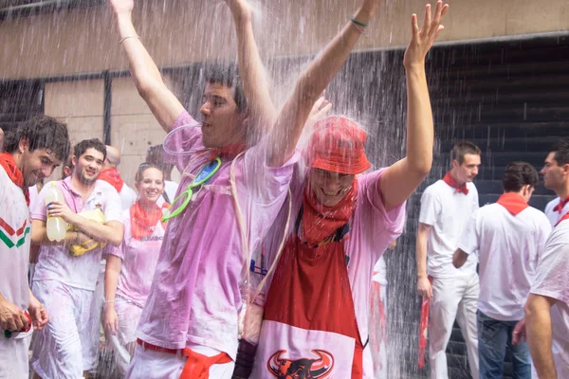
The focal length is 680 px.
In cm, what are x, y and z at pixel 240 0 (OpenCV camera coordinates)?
(-15, -62, 224)

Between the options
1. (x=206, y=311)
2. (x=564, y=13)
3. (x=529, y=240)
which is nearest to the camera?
(x=206, y=311)

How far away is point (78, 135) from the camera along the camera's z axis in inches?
386

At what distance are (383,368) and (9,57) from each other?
8.38 metres

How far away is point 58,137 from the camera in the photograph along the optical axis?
4180 mm

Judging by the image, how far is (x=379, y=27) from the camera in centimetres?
770

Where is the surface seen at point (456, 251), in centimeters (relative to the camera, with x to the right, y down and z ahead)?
(155, 56, 613)

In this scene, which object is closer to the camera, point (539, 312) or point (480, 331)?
point (539, 312)

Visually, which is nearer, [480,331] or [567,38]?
[480,331]

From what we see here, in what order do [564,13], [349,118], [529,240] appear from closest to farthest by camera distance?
[349,118] → [529,240] → [564,13]

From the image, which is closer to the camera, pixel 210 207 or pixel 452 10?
pixel 210 207

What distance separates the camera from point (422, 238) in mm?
6340

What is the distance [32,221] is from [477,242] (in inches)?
145

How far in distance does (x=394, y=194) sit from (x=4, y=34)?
30.8 ft

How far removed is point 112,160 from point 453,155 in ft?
11.1

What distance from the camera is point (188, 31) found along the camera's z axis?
902 centimetres

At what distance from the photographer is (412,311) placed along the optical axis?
7621 millimetres

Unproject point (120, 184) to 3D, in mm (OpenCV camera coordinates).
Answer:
(-1566, -50, 6508)

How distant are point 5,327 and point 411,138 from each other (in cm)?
243

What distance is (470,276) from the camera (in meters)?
6.41

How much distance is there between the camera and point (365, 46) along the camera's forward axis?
7.80 m

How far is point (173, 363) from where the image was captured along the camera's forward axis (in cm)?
224

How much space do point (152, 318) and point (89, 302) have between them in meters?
3.42
